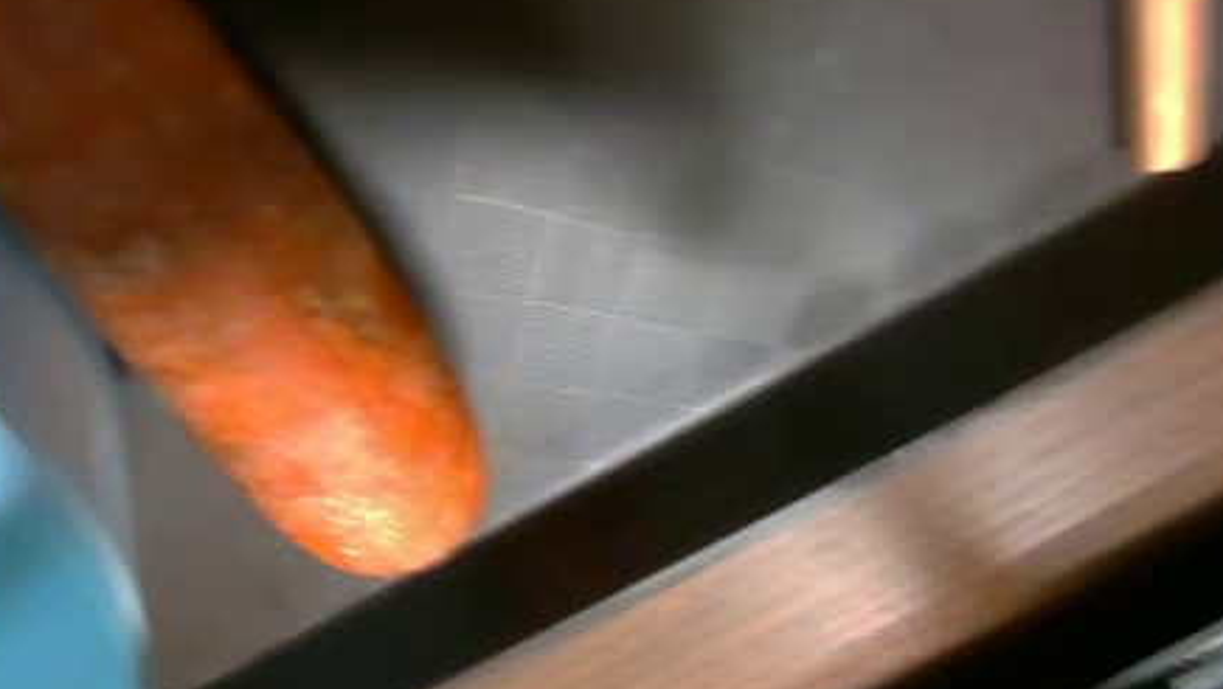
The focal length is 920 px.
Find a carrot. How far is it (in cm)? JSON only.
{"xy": [52, 52], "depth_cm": 7.1}
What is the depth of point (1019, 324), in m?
0.13
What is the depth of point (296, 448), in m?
0.09
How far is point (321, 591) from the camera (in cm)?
14.5
